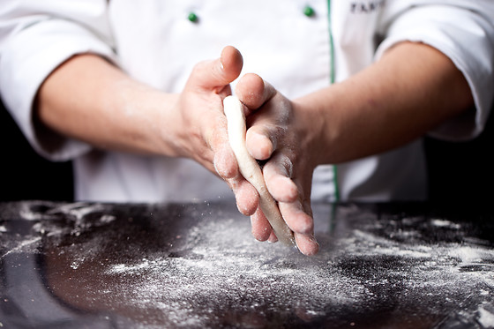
1. Next: overall length of the thin dough stick. Tell me briefly.
Approximately 4.7 inches.
2. The thin dough stick — depth? Tell me briefly.
Looks like 23.8 inches.
3. How wide does the hand have to open to take the thin dough stick? Tell me briefly.
The thin dough stick: about 0.5 inches.
